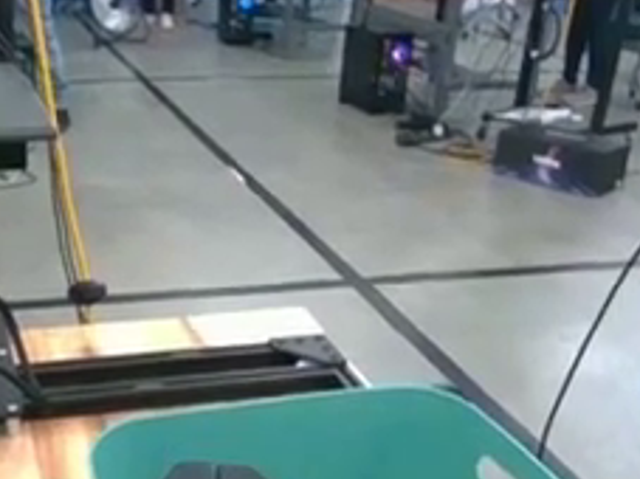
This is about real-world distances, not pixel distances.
### Could you work out the distance between the point at (260, 285) and the point at (66, 60)?
393.4 cm.

### So how far away from us is the point at (66, 60) in this picture?
650.8 cm.

### From this vantage point, how far off is the point at (429, 421)?
65.8 cm.

### What is the depth value of the point at (511, 378)?
276.8 cm.

### depth from camera for the point at (260, 285)
322.7 cm.

### How far away from the viewer does the point at (57, 345) sit?
90.6 cm.

### How far away from the viewer does the point at (117, 393) sit?
81.6 cm.

